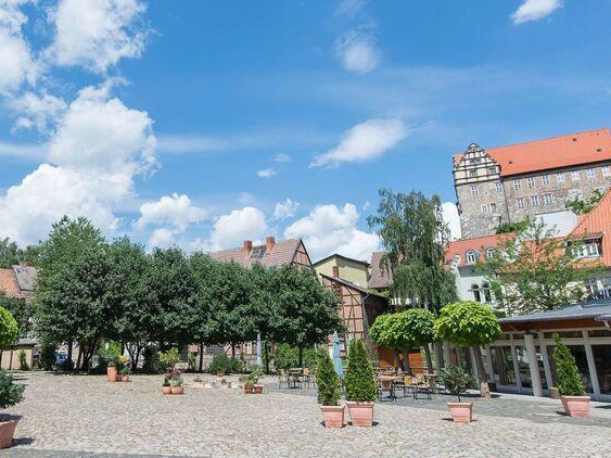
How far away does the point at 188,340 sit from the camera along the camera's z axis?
3631 cm

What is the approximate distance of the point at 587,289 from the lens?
37834mm

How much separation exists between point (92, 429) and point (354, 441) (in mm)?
6269

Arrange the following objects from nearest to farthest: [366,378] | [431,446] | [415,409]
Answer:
[431,446], [366,378], [415,409]

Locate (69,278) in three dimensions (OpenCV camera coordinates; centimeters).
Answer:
(-1599, 339, 3301)

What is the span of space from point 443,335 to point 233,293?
17980 mm

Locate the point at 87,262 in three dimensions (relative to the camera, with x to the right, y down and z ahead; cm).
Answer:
(-1509, 232, 3381)

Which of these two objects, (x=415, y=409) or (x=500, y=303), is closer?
(x=415, y=409)

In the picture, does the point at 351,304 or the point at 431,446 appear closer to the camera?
the point at 431,446

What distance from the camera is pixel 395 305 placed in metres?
48.0

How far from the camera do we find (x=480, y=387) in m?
26.6

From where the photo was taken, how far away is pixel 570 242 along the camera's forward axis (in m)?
36.8

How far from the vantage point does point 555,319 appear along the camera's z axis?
73.9ft

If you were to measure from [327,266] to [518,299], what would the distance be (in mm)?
25878

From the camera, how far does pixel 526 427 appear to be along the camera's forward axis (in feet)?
50.4

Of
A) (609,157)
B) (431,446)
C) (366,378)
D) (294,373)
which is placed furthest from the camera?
(609,157)

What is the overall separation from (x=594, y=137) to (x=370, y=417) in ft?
257

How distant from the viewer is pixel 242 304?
38.2 metres

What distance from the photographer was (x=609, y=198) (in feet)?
137

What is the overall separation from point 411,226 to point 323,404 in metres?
28.3

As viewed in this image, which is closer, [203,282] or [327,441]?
[327,441]

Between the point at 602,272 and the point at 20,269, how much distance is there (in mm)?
51485

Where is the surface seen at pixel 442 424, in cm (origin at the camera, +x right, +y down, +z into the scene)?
(339, 520, 1541)
